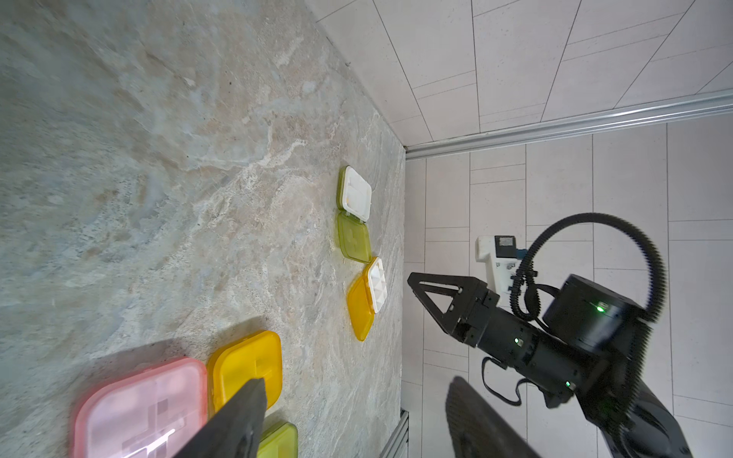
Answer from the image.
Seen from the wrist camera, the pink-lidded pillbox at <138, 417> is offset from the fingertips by 14 centimeters to the left.
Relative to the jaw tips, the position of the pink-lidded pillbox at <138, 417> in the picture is lower.
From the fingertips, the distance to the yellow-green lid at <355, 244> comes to 34 centimeters.
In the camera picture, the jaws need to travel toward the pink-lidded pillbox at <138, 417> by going down.
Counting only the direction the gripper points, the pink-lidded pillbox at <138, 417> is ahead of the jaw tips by 4 centimeters.
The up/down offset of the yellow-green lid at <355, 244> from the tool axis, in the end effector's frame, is 11 centimeters down.
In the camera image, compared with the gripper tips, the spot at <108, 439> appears lower.
